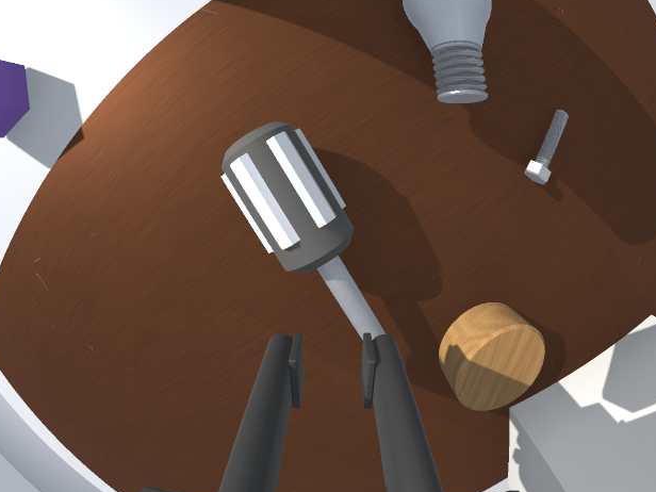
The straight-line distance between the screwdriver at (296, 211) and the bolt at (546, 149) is 10 centimetres.
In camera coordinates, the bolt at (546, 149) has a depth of 10 centimetres.
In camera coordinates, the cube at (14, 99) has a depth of 8 centimetres.
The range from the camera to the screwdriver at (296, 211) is 8 centimetres.
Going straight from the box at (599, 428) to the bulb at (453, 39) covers 17 centimetres.
